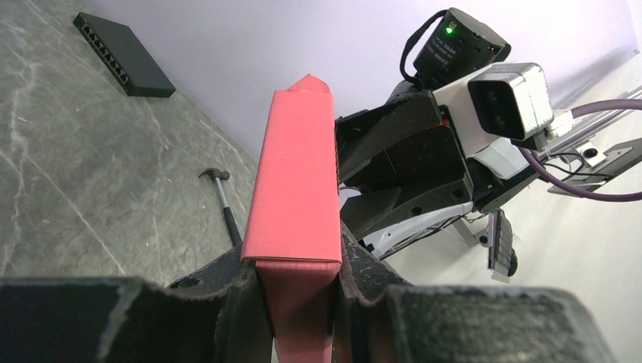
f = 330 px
Depth to the point at x=40, y=38, please. In cm, please.
47.6 cm

Estimate how far from the lens the point at x=613, y=79 is. In cm, please.
79.3 cm

Depth estimate for the paper box at x=294, y=175, please. In cm, please.
10.1 cm

Which is at a greater distance from the camera, the point at x=66, y=15 or the point at x=345, y=111?
the point at x=345, y=111

Depth estimate for the point at x=113, y=297, please. In cm, please.
3.3 cm

